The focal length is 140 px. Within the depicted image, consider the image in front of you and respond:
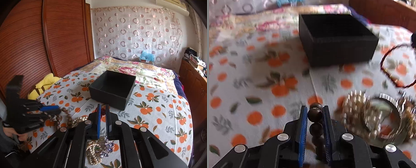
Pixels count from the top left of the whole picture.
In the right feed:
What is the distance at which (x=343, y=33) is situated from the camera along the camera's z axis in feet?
1.066

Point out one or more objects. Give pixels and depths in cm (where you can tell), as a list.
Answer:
- brown bead bracelet (315, 129)
- wooden cabinet (395, 11): 122.1 cm

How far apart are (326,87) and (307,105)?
1.72 inches

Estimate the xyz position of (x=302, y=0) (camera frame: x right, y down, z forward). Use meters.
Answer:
(-0.149, -1.148, 1.699)

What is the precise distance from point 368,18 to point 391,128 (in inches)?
76.15

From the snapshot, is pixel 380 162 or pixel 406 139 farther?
pixel 406 139

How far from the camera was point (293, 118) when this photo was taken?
17.8 cm

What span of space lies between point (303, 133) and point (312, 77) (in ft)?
0.483

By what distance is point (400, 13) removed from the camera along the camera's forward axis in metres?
1.163

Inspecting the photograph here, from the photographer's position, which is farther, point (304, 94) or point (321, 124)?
point (304, 94)

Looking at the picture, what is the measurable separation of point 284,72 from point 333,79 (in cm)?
8.2

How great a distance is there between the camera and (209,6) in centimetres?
136.6

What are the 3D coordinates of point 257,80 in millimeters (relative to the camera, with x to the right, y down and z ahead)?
(-89, -4, 217)

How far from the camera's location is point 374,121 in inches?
6.17

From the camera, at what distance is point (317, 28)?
30.9 centimetres

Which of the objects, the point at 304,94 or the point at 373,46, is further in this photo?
the point at 373,46

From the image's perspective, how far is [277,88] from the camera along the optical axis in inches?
8.27

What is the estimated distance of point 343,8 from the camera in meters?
1.301
